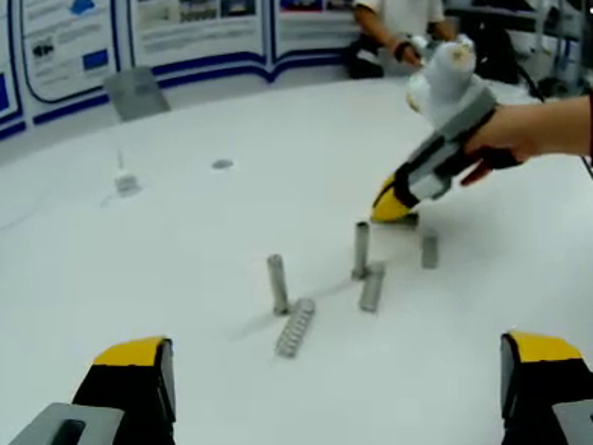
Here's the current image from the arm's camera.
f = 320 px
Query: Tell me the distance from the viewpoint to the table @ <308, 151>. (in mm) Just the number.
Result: 581
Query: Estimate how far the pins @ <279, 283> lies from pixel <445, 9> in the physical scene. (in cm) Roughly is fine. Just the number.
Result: 275
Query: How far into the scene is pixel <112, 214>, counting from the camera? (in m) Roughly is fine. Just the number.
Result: 0.42
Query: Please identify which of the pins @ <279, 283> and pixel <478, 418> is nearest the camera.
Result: pixel <478, 418>
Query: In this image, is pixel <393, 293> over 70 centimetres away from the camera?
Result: Nope.
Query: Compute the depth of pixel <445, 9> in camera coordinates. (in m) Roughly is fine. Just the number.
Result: 1.99
